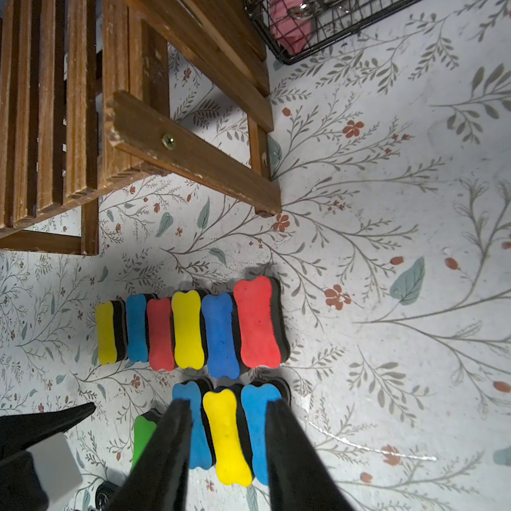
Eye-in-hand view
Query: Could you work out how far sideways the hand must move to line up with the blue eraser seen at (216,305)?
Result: 1.5 cm to the left
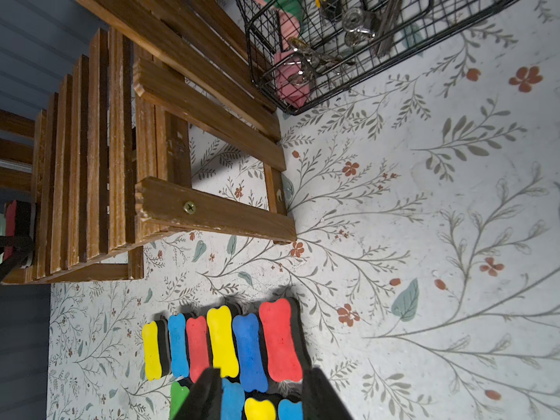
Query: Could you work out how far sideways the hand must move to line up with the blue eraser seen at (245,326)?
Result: 2.1 cm to the left
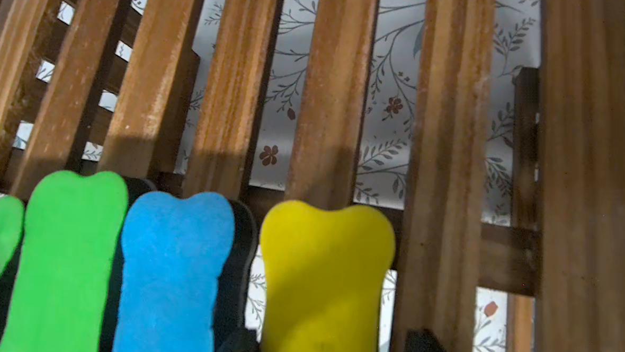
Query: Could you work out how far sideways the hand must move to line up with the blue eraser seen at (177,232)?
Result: 5.0 cm to the left
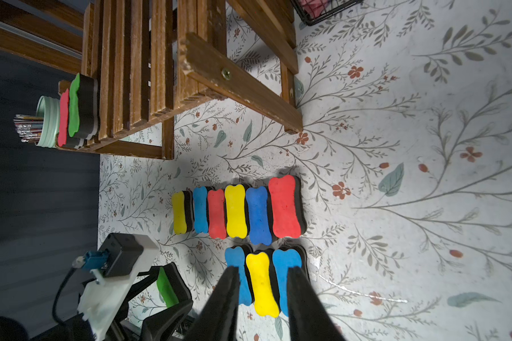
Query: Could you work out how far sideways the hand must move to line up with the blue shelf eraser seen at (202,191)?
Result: 10.6 cm to the left
